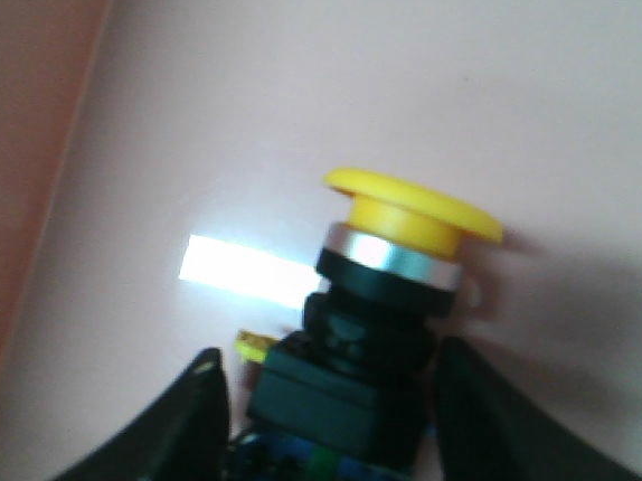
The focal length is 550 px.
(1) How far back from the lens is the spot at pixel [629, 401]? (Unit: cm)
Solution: 11.9 cm.
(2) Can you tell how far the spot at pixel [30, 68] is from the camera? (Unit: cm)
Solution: 13.2 cm.
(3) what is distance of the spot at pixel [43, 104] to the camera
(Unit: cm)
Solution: 13.8 cm.
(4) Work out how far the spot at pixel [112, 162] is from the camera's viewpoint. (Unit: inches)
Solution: 5.5 in.
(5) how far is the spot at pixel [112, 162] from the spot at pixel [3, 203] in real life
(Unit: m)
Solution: 0.026 m.
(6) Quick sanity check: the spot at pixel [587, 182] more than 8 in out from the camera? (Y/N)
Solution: N.
